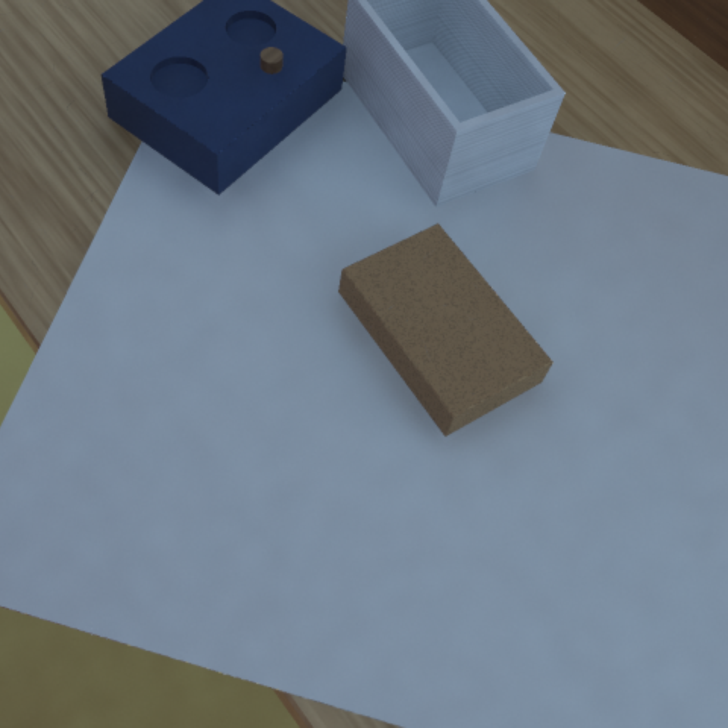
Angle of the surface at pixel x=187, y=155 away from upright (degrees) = 0 degrees
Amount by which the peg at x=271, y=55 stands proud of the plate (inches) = 0.4 inches
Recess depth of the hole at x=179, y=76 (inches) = 0.2 inches
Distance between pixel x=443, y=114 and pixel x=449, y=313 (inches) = 4.7 inches
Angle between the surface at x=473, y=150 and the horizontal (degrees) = 90 degrees
